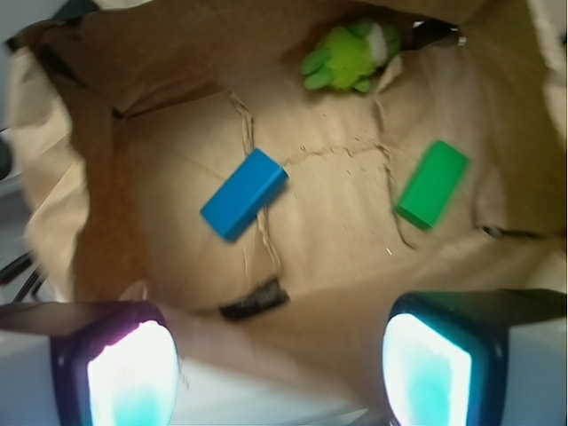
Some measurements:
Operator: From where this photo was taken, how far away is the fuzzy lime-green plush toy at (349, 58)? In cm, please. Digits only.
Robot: 22.8
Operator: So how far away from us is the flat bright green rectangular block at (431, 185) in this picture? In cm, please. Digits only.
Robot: 22.9
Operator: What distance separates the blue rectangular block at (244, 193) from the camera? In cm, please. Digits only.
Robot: 22.9
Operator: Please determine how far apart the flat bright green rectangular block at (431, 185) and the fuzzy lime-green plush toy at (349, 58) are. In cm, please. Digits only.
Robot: 12.1
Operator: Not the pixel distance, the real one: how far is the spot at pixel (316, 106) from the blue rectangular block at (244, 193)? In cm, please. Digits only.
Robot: 10.1
